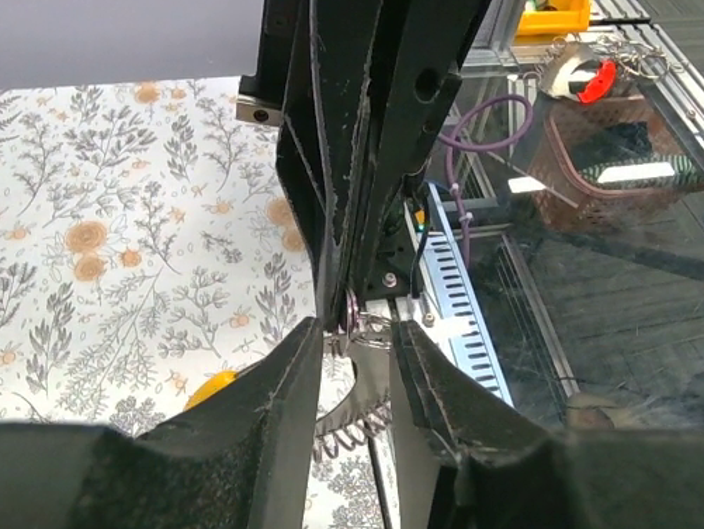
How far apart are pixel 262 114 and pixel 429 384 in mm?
152

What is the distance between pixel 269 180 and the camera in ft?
2.02

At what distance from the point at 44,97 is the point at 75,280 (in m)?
0.29

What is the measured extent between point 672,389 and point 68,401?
54.1cm

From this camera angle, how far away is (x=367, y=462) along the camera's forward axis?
44.7 cm

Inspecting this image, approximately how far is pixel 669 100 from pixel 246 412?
868 millimetres

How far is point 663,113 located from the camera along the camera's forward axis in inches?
29.38

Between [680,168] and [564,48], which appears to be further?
[564,48]

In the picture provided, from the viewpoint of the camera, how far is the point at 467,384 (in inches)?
3.78

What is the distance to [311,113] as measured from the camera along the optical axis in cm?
19.0

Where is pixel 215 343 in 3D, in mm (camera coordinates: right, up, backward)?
(-123, -72, -498)

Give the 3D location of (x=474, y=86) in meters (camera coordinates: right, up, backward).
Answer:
(0.169, 0.246, -0.748)

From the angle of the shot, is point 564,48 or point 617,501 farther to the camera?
point 564,48

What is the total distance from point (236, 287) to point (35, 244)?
0.683 ft

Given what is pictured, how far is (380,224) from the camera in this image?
170 millimetres

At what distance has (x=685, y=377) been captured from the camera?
51.2 centimetres

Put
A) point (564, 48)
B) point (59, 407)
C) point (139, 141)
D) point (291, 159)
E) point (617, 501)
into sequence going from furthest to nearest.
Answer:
point (564, 48), point (139, 141), point (59, 407), point (291, 159), point (617, 501)

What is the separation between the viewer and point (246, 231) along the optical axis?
1.879ft

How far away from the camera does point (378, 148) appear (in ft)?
0.54

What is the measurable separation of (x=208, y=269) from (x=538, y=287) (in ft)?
1.10

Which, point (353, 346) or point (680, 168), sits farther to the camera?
point (680, 168)

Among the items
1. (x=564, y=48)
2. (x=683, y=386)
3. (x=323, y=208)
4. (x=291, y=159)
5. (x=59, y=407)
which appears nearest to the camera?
(x=323, y=208)

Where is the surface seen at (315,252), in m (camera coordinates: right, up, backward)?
(-0.013, 0.004, -0.190)
